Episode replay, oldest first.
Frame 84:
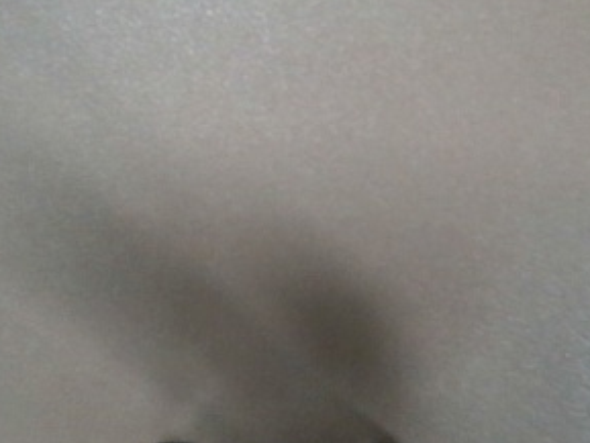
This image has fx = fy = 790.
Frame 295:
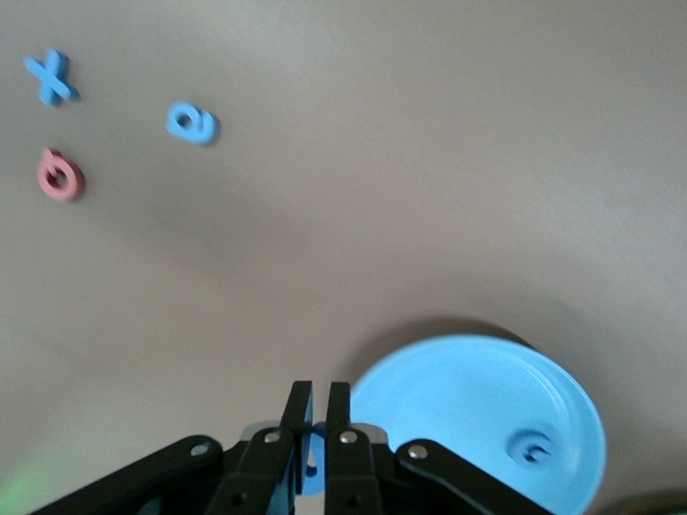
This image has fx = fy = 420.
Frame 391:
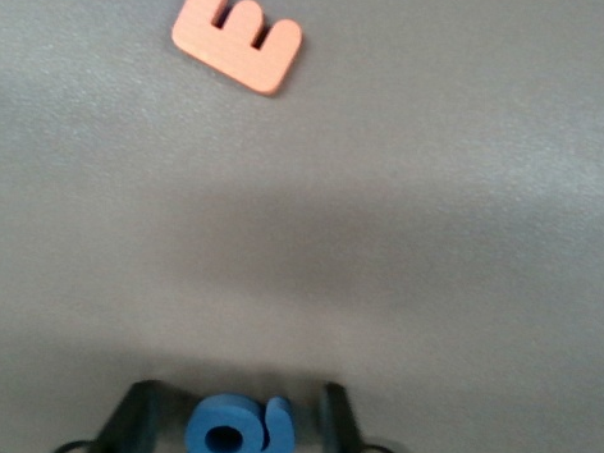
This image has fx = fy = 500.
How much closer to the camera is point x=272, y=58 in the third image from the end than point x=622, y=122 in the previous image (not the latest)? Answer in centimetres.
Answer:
12.0
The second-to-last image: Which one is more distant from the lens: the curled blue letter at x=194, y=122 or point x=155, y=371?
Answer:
point x=155, y=371
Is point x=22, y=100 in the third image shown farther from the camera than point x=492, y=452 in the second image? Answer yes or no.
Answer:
no
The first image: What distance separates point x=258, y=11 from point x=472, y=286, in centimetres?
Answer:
6.6
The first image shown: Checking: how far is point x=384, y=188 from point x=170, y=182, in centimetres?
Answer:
4.0
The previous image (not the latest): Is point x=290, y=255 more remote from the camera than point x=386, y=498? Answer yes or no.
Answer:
yes
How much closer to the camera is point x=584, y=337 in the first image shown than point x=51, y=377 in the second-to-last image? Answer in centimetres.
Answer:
22.7
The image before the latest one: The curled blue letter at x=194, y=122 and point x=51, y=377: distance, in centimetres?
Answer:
27.6
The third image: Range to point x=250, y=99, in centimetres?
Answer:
14.1
